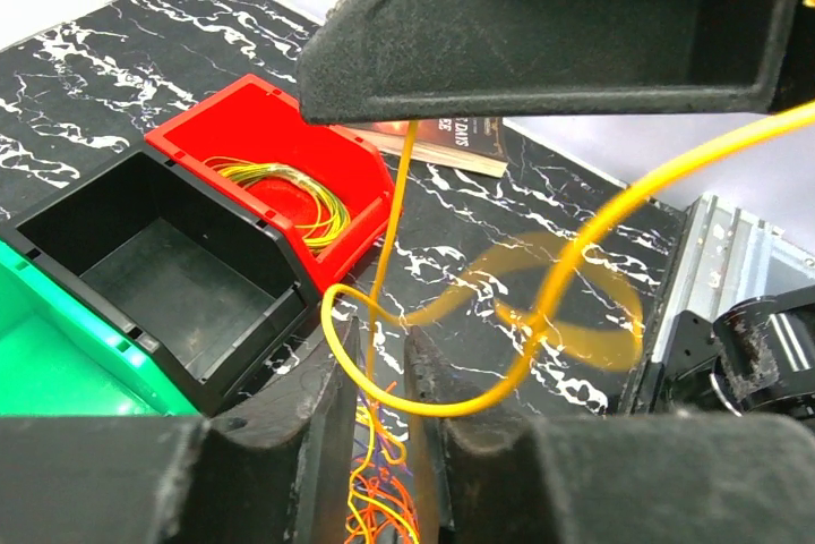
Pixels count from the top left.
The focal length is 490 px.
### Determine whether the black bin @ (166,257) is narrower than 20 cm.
Yes

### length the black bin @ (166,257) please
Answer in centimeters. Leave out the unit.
17.9

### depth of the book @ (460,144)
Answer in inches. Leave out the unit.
20.8

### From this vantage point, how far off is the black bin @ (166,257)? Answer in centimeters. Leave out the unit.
40.8

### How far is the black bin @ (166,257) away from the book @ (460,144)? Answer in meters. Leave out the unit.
0.316

